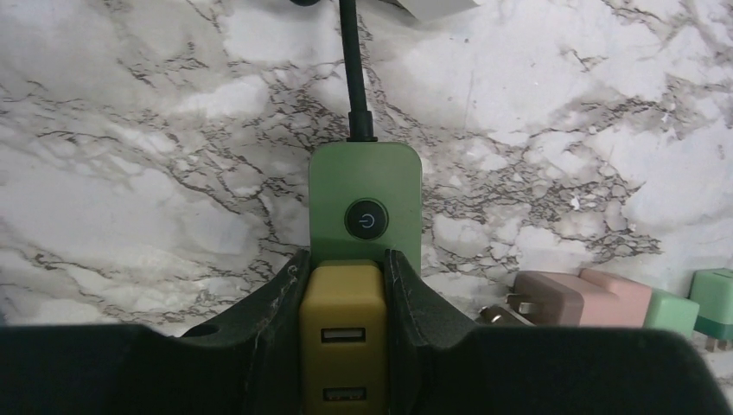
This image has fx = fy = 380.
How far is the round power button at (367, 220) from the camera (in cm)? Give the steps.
Actual span: about 1.7 cm
Opposite edges: (345, 220), (387, 220)
Span in pixels = 387 - 345 = 42 px
Distance from the camera = focal length * actual span / span in pixels = 380 * 1.7 / 42 = 15.4 cm
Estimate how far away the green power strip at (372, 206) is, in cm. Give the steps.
Actual span: about 4.4 cm
Opposite edges: (309, 206), (421, 206)
Span in pixels = 421 - 309 = 112 px
Distance from the camera = focal length * actual span / span in pixels = 380 * 4.4 / 112 = 14.9 cm
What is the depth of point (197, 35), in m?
0.17
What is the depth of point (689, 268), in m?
0.28
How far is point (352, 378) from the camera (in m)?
0.11
